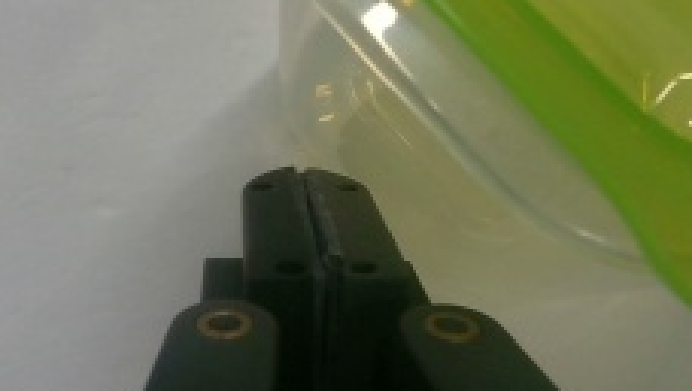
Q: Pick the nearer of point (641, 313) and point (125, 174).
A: Point (125, 174).
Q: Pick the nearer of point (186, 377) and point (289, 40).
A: Point (186, 377).
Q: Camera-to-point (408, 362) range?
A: Maybe 0.075 m.
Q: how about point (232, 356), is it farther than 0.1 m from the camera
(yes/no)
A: no
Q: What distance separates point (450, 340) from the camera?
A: 0.077 m or so.
